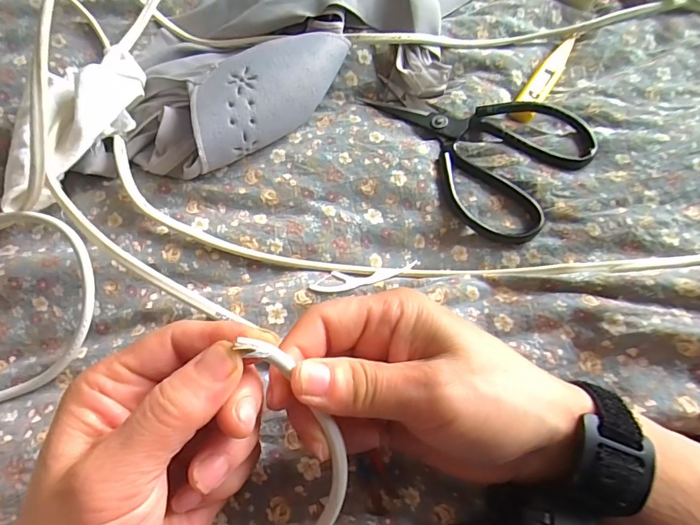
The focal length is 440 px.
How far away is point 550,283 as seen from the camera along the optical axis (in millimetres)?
270

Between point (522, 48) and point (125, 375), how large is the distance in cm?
38.5

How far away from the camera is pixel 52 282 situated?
10.84 inches

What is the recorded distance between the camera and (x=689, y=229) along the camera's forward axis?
286 millimetres

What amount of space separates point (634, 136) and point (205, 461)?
34.5 centimetres

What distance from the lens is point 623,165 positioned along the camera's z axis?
0.307 meters

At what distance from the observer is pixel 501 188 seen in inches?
12.31

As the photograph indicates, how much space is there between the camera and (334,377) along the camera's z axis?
171 millimetres

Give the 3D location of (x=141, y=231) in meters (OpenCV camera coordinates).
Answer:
(-0.139, -0.021, 0.291)

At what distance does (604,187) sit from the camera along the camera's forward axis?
29.8cm

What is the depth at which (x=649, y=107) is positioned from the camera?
0.334 meters

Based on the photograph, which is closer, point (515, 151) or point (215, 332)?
point (215, 332)

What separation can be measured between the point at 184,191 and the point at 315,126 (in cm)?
10.9

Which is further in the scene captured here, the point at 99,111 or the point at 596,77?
the point at 596,77

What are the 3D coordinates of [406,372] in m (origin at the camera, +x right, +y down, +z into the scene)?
(0.022, 0.043, 0.170)

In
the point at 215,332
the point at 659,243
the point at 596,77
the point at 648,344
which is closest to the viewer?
the point at 215,332

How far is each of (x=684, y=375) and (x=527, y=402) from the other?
5.02 inches

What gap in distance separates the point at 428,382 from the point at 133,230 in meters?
0.225

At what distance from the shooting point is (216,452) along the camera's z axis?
0.161 m

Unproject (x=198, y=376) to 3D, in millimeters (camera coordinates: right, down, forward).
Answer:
(-53, 40, 154)

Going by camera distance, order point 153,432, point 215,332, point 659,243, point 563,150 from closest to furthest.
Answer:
point 153,432, point 215,332, point 659,243, point 563,150

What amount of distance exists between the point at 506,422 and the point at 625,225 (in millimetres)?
191

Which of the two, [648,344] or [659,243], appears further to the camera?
[659,243]
